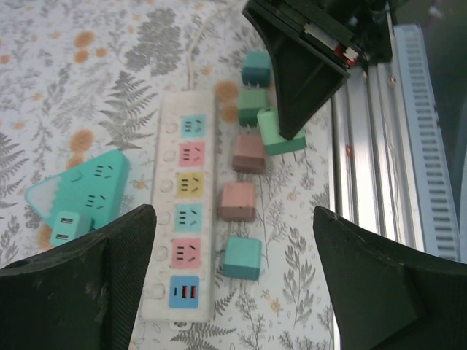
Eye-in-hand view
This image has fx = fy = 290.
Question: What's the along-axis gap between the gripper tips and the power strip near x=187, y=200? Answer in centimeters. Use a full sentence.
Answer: The power strip near x=187, y=200 lies ahead of the gripper tips, along the gripper axis, by 12.2 cm.

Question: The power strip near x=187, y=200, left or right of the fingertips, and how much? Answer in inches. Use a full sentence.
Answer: The side-to-side move that centers the gripper on the power strip near x=187, y=200 is 2.2 in to the left.

